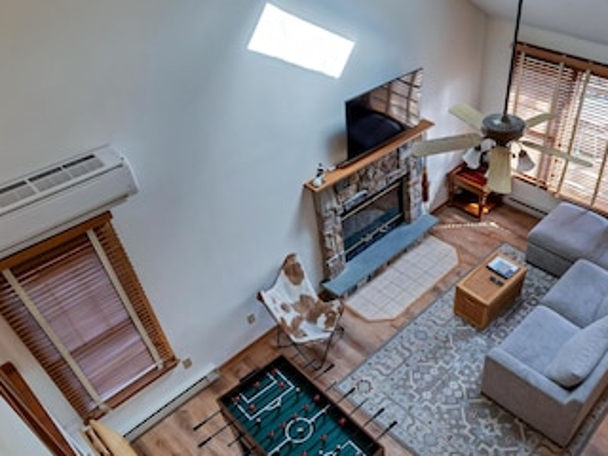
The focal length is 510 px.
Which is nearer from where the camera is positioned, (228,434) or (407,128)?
(228,434)

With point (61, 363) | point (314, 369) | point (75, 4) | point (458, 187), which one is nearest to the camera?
point (75, 4)

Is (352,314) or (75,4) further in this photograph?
(352,314)

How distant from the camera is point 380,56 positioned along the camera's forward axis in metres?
4.61

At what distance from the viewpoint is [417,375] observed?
435 centimetres

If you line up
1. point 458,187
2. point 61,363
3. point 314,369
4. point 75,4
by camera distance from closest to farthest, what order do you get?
1. point 75,4
2. point 61,363
3. point 314,369
4. point 458,187

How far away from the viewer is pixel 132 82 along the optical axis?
3403 mm

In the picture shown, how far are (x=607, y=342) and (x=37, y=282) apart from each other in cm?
389

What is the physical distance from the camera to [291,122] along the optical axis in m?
4.24

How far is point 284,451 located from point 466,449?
1.48 metres

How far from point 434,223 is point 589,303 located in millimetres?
2047

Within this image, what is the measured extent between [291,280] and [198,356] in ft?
3.34

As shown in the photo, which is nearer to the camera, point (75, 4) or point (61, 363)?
point (75, 4)

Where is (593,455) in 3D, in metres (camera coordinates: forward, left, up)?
(3.48, -2.25, -1.77)

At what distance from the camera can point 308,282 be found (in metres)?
4.87

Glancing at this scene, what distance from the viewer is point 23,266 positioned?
3338 mm

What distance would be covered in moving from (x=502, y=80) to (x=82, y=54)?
4.39 metres

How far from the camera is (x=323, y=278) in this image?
5.18 meters

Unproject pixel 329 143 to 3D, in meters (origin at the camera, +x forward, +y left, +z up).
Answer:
(4.59, -0.27, 0.74)

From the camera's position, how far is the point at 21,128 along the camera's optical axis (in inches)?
124

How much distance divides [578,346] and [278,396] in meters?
2.26

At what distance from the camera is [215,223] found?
4139 millimetres

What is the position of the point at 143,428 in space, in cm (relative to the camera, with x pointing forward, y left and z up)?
(427, 122, -161)
